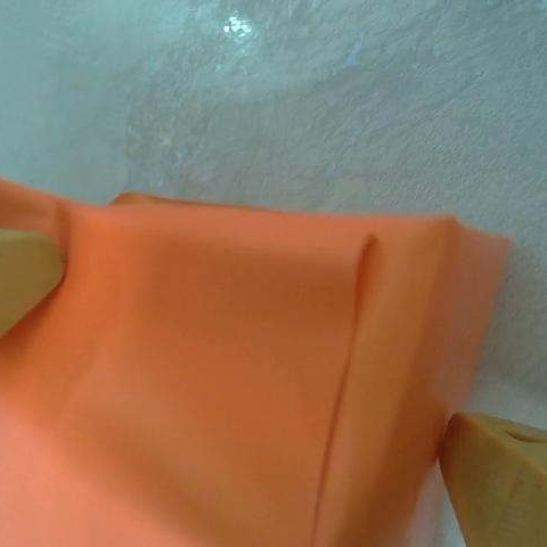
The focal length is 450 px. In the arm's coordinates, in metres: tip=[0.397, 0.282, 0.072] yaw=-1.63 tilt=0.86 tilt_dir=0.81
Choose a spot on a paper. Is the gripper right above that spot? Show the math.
Paper: at (215, 342)
Going straight down, the gripper lands at: (256, 418)
Gap right in the picture ≈ -0.012 m
Gap up in the picture ≈ 0.016 m
Picture right, in the arm's axes = (cos(yaw), sin(yaw)) = (cos(-1.63), sin(-1.63)) = (-0.059, -0.998)
Picture up, in the arm's axes = (-sin(yaw), cos(yaw)) = (0.998, -0.059)
Move = gap right × picture right + gap up × picture up = -0.012 × (-0.059, -0.998) + 0.016 × (0.998, -0.059) = (0.017, 0.011) m
Goal = tip + move = (0.397, 0.282) + (0.017, 0.011) = (0.414, 0.293) m
Length of the move = √(0.017² + 0.011²) = 0.02025 m
Lined up (within 0.02 m)? 0.02025 ≥ 0.02, so no
